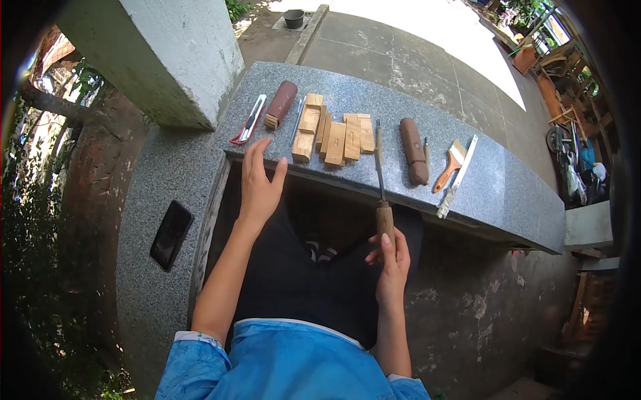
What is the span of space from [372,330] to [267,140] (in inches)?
18.91

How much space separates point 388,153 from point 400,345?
41.8cm

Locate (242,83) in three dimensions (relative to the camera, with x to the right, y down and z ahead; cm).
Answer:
(-19.7, -31.6, 46.3)

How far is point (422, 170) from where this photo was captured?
1.304ft

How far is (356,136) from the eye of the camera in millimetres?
421

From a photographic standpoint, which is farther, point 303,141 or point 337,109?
point 337,109

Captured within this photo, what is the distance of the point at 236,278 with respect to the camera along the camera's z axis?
33.0 cm

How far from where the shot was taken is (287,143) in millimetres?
433

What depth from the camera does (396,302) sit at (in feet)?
1.043

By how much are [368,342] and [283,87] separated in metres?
0.620

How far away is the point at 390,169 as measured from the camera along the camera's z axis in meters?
0.438

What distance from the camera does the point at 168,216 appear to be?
15.05 inches

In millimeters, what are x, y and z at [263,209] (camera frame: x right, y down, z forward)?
(-91, 15, 352)

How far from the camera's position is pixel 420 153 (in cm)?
40.8

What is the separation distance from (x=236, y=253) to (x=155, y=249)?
0.250m

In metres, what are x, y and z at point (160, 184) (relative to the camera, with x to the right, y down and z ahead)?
(-0.386, -0.042, 0.401)

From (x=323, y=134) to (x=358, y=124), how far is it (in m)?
0.087

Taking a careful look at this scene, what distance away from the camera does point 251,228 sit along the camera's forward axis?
0.344 metres

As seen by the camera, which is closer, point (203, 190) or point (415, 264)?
point (203, 190)

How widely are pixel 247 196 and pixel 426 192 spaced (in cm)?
38.7

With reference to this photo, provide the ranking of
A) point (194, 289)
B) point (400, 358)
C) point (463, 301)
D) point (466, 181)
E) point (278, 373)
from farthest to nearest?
point (463, 301)
point (466, 181)
point (194, 289)
point (400, 358)
point (278, 373)

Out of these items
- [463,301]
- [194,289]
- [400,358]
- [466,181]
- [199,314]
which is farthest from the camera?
[463,301]
